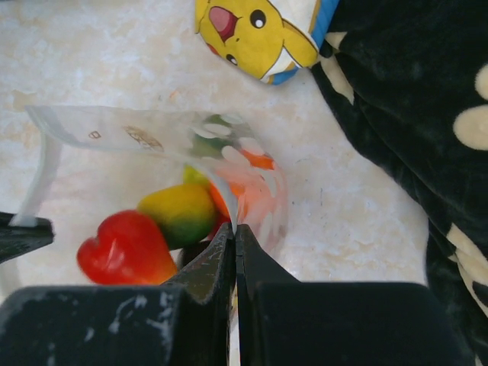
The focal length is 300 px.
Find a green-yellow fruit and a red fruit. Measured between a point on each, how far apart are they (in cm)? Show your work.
Green-yellow fruit: at (184, 211), depth ~ 26.5 cm
Red fruit: at (127, 253), depth ~ 21.7 cm
Difference in the image plane ~ 4.1 cm
Depth difference = 26.5 - 21.7 = 4.8 cm
Straight-line distance = sqrt(difference in the image plane**2 + depth difference**2) = sqrt(4.1**2 + 4.8**2) = 6.3 cm
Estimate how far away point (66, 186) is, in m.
0.38
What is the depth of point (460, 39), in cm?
25.7
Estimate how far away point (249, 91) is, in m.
0.41
